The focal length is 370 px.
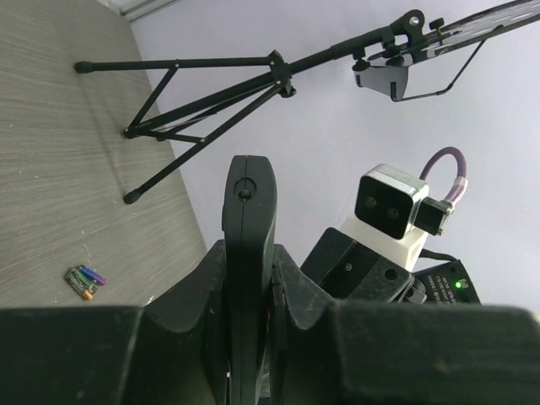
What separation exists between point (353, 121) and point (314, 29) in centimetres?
21.7

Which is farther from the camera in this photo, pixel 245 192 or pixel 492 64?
pixel 492 64

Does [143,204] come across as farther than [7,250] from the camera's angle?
Yes

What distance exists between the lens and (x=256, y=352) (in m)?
0.107

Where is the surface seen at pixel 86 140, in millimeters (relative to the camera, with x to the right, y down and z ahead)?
(-277, -93, 535)

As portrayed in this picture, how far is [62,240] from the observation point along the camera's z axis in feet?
1.423

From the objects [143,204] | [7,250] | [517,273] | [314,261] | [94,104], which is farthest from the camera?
[517,273]

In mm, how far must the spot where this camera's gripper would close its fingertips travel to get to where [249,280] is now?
57

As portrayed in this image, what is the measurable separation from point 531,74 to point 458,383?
0.909 meters

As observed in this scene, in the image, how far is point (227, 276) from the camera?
3.64 inches

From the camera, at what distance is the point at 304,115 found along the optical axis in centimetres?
80.7

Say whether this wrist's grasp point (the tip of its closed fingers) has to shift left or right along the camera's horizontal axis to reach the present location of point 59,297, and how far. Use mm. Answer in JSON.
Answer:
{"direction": "left", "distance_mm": 233}

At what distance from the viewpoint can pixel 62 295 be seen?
410 mm

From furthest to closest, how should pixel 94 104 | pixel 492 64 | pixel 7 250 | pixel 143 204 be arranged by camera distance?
pixel 492 64 > pixel 143 204 > pixel 94 104 > pixel 7 250

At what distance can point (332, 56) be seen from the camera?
56.7 cm

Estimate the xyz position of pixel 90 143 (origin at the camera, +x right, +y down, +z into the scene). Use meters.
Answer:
(-0.274, -0.091, 0.543)

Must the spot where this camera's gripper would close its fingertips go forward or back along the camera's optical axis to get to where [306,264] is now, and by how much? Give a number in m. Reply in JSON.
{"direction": "forward", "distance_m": 0.105}

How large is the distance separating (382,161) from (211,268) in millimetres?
748

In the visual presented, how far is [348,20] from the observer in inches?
30.56

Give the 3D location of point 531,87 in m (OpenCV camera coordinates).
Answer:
(0.520, -0.229, 0.742)

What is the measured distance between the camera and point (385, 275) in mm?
239

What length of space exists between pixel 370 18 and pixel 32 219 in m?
0.731

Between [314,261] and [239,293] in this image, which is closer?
[239,293]

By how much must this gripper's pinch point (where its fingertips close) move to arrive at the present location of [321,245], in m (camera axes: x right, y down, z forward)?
(0.046, 0.012, 0.111)

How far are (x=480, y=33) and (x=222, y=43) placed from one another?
22.07 inches

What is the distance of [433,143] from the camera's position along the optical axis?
0.782 meters

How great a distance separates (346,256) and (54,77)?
49.0 centimetres
